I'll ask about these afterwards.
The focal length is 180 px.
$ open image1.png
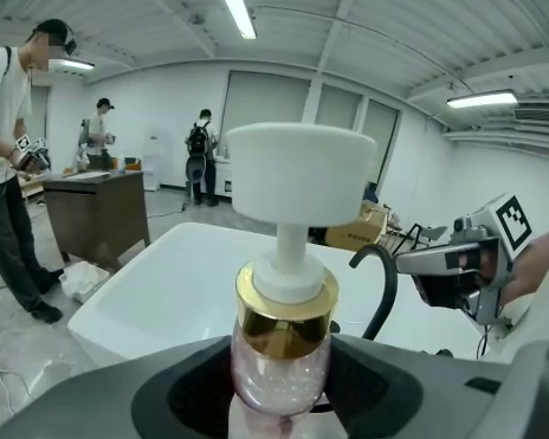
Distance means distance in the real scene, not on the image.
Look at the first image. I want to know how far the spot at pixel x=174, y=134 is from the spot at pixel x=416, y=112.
Approximately 4.90 m.
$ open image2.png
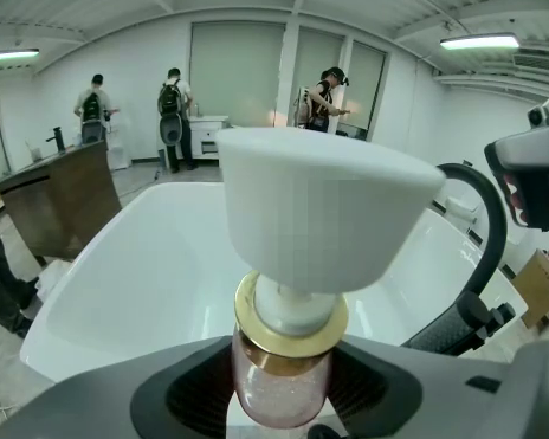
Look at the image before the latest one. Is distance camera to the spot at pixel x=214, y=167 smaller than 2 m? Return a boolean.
False
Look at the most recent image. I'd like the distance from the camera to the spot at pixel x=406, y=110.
Approximately 2.88 m.
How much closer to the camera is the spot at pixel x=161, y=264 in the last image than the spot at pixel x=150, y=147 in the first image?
2.65 m.
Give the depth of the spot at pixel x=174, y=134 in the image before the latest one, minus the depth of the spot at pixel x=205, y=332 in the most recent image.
2.75 m.
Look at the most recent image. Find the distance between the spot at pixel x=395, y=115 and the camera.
Approximately 2.94 m.
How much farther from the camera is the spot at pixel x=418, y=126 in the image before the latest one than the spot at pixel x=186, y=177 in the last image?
0.39 m.
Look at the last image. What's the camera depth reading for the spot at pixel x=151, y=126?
Approximately 2.82 m.
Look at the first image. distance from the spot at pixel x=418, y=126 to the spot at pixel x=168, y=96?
Approximately 5.08 m.
